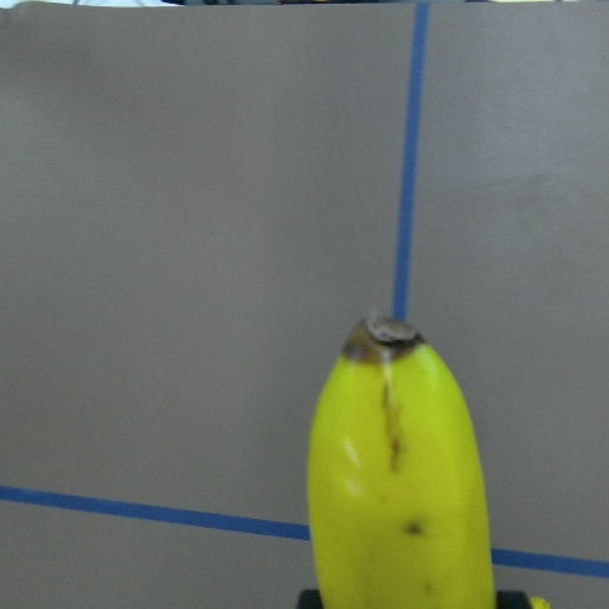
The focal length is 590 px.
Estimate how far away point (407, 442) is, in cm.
12.5
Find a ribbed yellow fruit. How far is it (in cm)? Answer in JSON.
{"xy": [396, 491], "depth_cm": 12.0}
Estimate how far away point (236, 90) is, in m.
0.482
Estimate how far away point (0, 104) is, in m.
0.528
